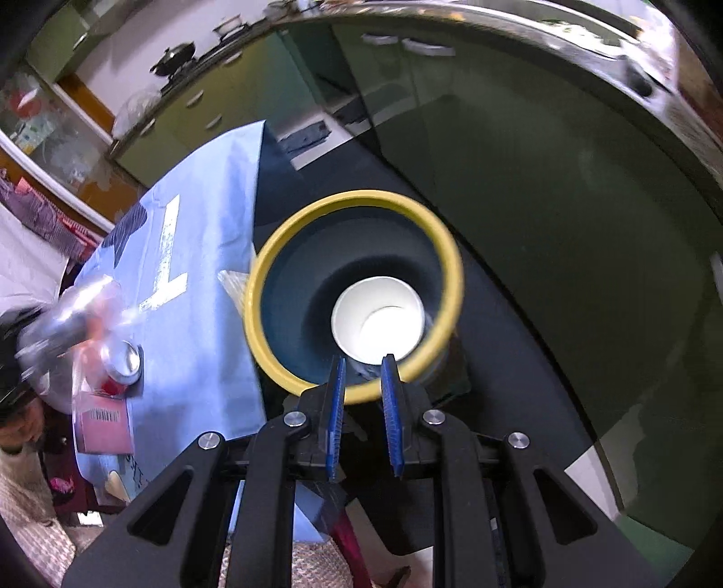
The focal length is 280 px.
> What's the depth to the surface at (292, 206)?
64.5 centimetres.
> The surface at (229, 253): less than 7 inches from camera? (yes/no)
No.
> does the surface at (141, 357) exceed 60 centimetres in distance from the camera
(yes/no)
No.
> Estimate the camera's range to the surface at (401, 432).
7.4 centimetres.
